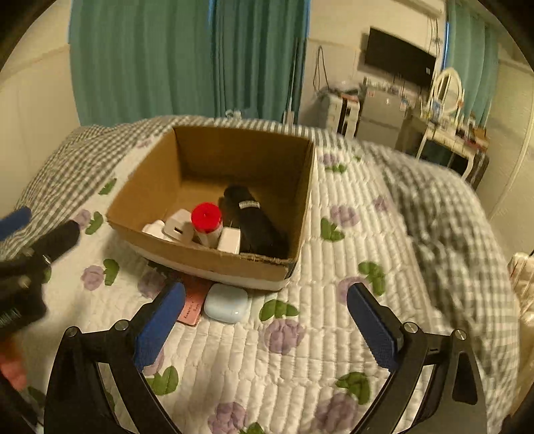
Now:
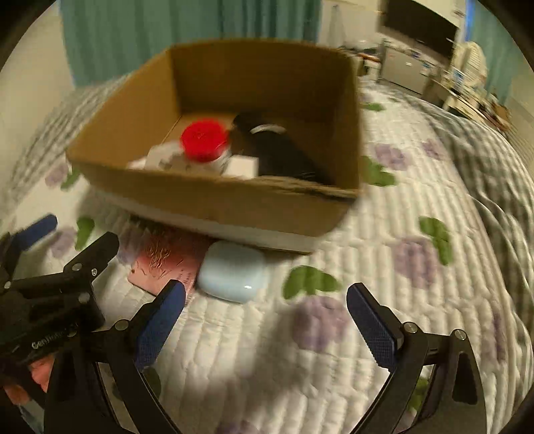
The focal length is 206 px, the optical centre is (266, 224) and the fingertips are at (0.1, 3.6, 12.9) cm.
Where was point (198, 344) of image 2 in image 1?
[204, 350]
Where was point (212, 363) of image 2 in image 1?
[213, 362]
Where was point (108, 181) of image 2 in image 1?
[135, 239]
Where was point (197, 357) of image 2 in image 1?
[203, 358]
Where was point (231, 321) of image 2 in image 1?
[226, 335]
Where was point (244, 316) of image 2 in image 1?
[234, 332]
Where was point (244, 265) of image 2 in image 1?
[234, 299]
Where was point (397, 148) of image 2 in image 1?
[352, 207]
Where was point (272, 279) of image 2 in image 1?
[253, 308]
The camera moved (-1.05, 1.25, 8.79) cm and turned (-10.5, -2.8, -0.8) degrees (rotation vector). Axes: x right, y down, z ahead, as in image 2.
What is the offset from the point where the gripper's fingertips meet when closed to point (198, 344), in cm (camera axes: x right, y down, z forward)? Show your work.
In image 1: (204, 350)
Lens distortion: too large to triangulate
Depth ≈ 13.0 cm
Right of the camera ≈ -5.2 cm
Down from the camera ≈ 9.0 cm
From the fingertips = (right, down, depth) − fingertips = (-5.2, 9.0, 13.0) − (0.1, 3.6, 12.9) = (-5.3, 5.4, 0.1) cm
Between the fingers? no
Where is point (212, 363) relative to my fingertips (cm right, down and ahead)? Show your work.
In image 1: (213, 362)
Lens distortion: too large to triangulate
Depth ≈ 12.3 cm
Right of the camera ≈ -4.0 cm
Down from the camera ≈ 10.2 cm
From the fingertips = (right, down, depth) − fingertips = (-4.0, 10.2, 12.3) − (0.1, 3.6, 12.9) = (-4.1, 6.6, -0.6) cm
Between the fingers? no
